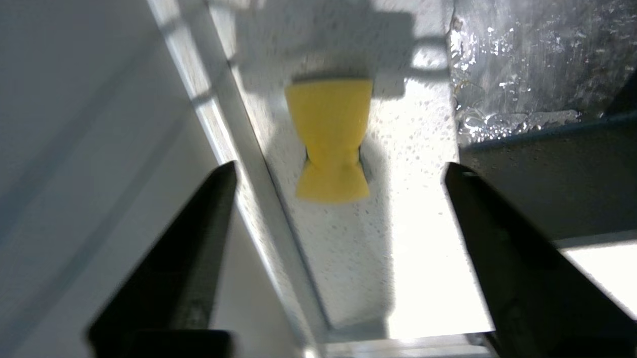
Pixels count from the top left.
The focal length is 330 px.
[request] How far off is the spot at pixel <91, 103> from whoever took this picture? Answer in centimeters.
[reply] 15.6 centimeters
[request] How far off is the spot at pixel <486, 120> from whoever took this picture? Answer in centimeters.
[reply] 43.6 centimeters
[request] How far off is the spot at pixel <151, 153> from whoever took this picture? Answer in centimeters.
[reply] 18.2 centimeters
